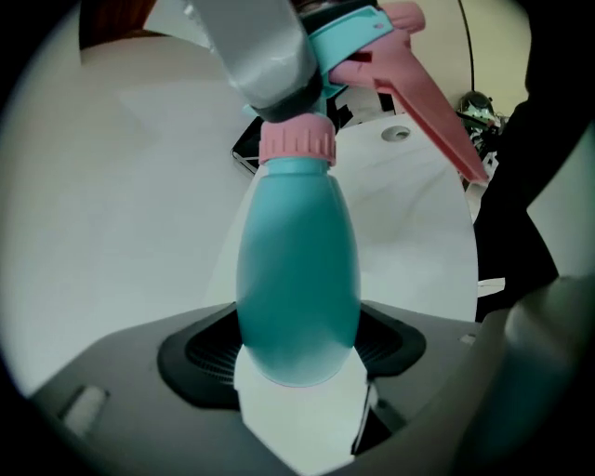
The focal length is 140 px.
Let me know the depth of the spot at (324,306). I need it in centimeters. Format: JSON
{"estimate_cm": 5.4}
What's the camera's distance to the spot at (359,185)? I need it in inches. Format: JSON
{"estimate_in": 9.8}
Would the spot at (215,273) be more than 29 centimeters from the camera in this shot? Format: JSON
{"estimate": true}
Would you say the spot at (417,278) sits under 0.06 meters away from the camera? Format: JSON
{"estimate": false}
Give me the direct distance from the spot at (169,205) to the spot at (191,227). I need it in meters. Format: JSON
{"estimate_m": 0.228}
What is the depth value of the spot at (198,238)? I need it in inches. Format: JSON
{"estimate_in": 37.6}
